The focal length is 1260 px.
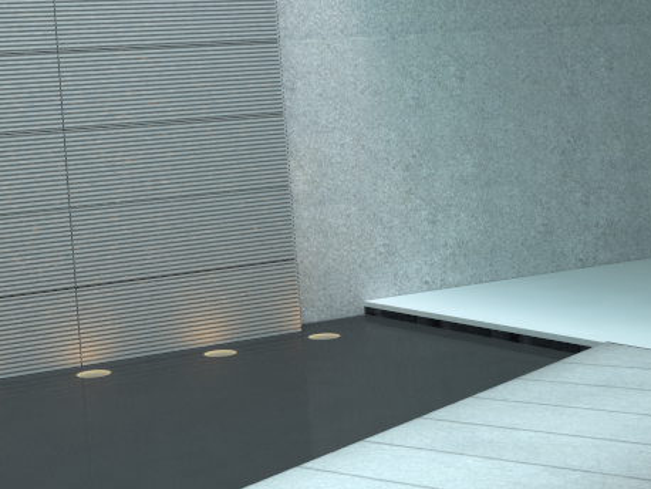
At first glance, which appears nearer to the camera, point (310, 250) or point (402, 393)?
point (402, 393)

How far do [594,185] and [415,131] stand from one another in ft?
3.61

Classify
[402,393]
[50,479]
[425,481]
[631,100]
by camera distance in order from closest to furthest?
[425,481]
[50,479]
[402,393]
[631,100]

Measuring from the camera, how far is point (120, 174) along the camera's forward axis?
16.4 ft

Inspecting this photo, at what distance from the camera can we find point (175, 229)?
5.12m

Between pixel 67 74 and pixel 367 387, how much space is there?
1.70 m

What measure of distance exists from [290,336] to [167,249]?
662 millimetres

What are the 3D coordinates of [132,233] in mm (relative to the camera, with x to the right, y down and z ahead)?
(-771, -40, 5027)

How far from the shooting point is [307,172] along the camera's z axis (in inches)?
222

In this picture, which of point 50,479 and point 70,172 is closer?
point 50,479

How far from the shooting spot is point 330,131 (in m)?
5.68

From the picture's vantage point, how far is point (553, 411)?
140 inches

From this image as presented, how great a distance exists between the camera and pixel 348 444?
11.7 ft

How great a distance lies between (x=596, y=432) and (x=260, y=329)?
7.37 ft

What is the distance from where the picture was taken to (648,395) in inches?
145

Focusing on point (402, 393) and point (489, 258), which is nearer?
point (402, 393)

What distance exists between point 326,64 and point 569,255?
5.39 ft

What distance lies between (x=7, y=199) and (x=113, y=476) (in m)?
1.73

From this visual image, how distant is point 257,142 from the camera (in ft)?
17.3

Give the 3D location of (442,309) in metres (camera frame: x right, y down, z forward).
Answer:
(0.49, 0.27, 5.44)

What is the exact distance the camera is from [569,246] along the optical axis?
21.0 feet

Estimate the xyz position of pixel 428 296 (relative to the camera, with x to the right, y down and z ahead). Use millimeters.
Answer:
(460, 229, 5832)

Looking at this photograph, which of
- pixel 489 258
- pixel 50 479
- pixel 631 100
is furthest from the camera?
pixel 631 100
